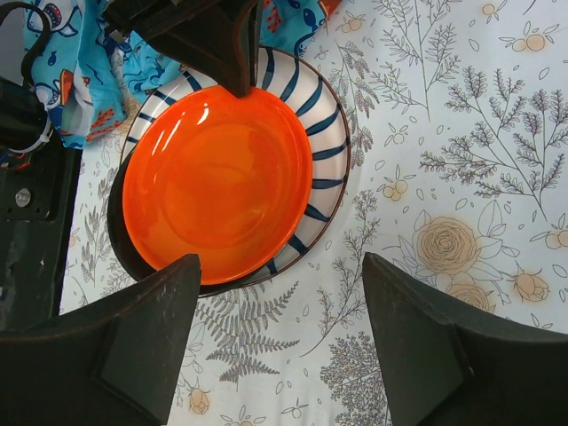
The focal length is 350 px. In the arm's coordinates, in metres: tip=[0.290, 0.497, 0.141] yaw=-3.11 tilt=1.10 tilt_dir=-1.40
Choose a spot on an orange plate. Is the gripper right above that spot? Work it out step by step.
Orange plate: at (217, 181)
Going straight down, the gripper lands at: (325, 274)
Offset right in the image ≈ -0.076 m
Offset up in the image ≈ 0.069 m
Image right, in the arm's axes = (cos(yaw), sin(yaw)) = (cos(-3.11), sin(-3.11)) = (-1.000, -0.032)
Image up, in the arm's axes = (-sin(yaw), cos(yaw)) = (0.032, -1.000)
Move = offset right × image right + offset up × image up = -0.076 × (-1.000, -0.032) + 0.069 × (0.032, -1.000) = (0.078, -0.067) m
Target = tip + move = (0.290, 0.497) + (0.078, -0.067) = (0.368, 0.430) m
Length of the move = √(0.078² + (-0.067)²) = 0.103 m
Lined up (within 0.02 m)? 0.103 ≥ 0.02, so no
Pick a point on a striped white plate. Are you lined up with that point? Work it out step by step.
Striped white plate: at (287, 77)
Going straight down, the gripper lands at: (325, 274)
Offset right in the image ≈ -0.026 m
Offset up in the image ≈ 0.159 m
Image right, in the arm's axes = (cos(yaw), sin(yaw)) = (cos(-3.11), sin(-3.11)) = (-1.000, -0.032)
Image up, in the arm's axes = (-sin(yaw), cos(yaw)) = (0.032, -1.000)
Move = offset right × image right + offset up × image up = -0.026 × (-1.000, -0.032) + 0.159 × (0.032, -1.000) = (0.031, -0.158) m
Target = tip + move = (0.290, 0.497) + (0.031, -0.158) = (0.321, 0.339) m
Length of the move = √(0.031² + (-0.158)²) = 0.161 m
Lined up (within 0.02 m)? 0.161 ≥ 0.02, so no
